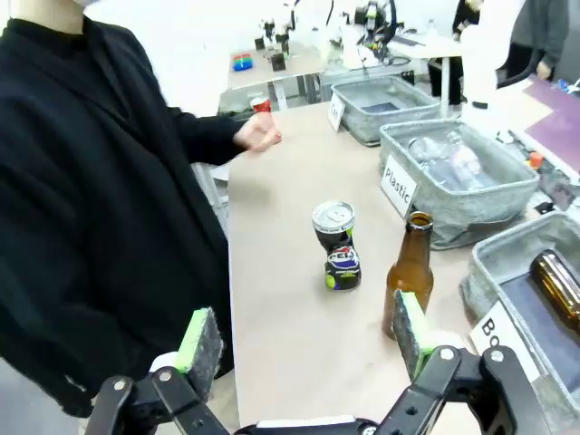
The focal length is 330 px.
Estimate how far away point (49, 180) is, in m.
0.276
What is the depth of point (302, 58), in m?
2.001
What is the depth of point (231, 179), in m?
0.762
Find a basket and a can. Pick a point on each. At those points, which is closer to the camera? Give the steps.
Basket: at (377, 101), depth ≈ 97.3 cm
Can: at (333, 217), depth ≈ 41.2 cm
Compare the depths: 41.2 < 97.3
Closer: can
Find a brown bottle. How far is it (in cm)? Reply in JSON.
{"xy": [410, 275], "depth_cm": 32.4}
